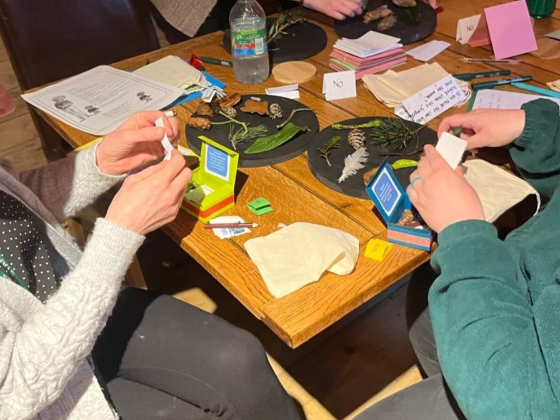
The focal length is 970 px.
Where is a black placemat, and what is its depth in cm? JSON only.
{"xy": [271, 128], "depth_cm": 187.1}
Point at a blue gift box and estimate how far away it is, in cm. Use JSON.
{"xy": [395, 209], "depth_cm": 162.2}
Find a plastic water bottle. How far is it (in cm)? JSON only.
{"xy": [249, 35], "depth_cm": 196.9}
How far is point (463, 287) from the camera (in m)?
1.438
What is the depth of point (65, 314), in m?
1.489
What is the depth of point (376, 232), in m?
1.639
